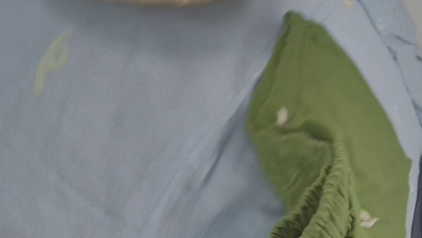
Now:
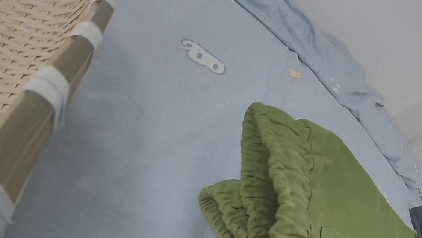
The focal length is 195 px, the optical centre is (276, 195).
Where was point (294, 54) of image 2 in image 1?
out of view
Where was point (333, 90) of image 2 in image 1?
[378, 28]
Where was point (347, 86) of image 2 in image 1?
[391, 29]
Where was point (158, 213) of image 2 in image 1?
[265, 19]
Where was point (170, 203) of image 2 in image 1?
[269, 19]
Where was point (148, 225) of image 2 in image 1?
[261, 20]
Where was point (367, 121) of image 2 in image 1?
[402, 64]
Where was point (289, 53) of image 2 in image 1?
out of view
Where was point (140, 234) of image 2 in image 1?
[257, 21]
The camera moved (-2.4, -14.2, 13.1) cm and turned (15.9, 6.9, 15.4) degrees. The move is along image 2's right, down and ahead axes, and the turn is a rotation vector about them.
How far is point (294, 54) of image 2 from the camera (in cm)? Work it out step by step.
Match in image 1: out of view, so can't triangulate
Depth by eye ≈ 36.3 cm
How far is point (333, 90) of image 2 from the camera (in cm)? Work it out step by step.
Match in image 1: (378, 28)
Lens distortion: too large to triangulate
Depth by eye ≈ 42.2 cm
